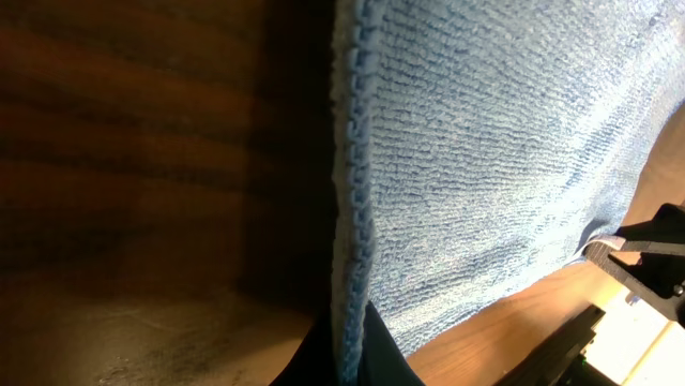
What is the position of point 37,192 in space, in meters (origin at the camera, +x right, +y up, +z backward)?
(-0.039, 0.000, -0.044)

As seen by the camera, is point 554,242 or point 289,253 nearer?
point 289,253

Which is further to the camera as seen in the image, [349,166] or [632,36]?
[632,36]

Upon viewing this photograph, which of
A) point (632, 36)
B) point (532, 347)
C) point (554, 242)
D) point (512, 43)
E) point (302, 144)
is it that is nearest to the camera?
point (302, 144)

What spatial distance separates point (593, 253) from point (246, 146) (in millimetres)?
284

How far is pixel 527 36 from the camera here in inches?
3.80

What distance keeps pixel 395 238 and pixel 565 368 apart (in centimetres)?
43.3

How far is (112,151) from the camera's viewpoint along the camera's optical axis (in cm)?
4.7

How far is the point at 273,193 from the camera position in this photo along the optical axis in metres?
0.067

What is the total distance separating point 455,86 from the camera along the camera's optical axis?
0.087 m

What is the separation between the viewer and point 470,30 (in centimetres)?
8.1

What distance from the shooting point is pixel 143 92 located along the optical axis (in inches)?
1.81

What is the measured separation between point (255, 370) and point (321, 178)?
5.4 centimetres

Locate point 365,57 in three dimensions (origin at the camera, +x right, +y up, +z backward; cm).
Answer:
(0.4, 2.5, -6.3)

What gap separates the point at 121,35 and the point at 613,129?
217 millimetres

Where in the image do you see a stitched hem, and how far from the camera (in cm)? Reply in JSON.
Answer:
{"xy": [353, 204], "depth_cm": 7.1}

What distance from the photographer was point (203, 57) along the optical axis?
0.160 feet

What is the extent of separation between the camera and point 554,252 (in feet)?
0.715
